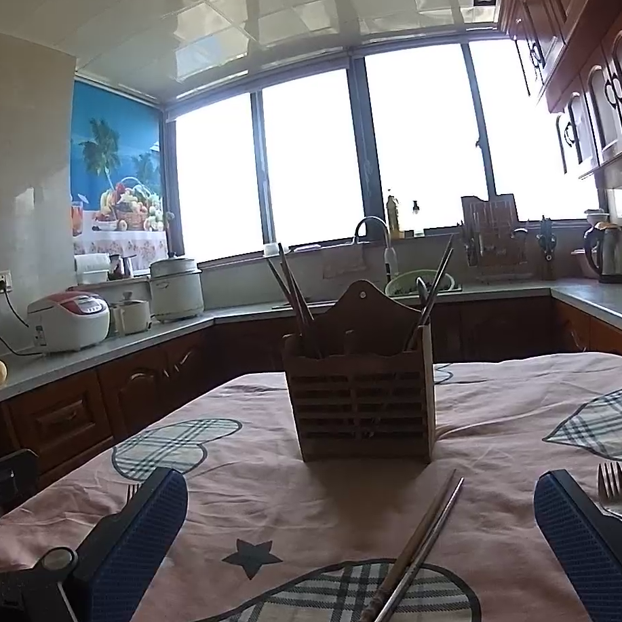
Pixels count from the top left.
Query: I'd like to know the width of the slatted wooden utensil holder at (366, 399). (in centimeters) Roughly is fine. Number only.
Result: 15
Query: depth of the slatted wooden utensil holder at (366, 399)
(in centimeters) Roughly is fine. Number only.
Result: 42
Query: what depth is the rice cooker at (72, 319) at
(in centimeters) Roughly is fine. Number only.
Result: 120
